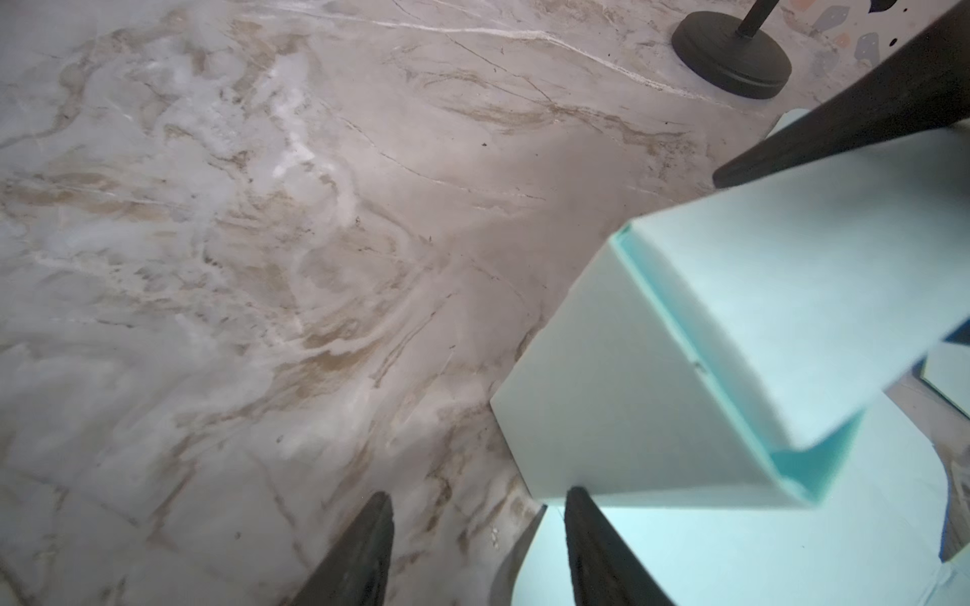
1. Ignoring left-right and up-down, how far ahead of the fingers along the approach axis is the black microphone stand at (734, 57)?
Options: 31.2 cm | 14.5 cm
31.2 cm
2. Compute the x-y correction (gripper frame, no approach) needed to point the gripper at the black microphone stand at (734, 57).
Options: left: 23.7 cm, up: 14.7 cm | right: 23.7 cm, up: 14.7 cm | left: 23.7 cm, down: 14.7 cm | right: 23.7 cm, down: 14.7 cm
right: 23.7 cm, up: 14.7 cm
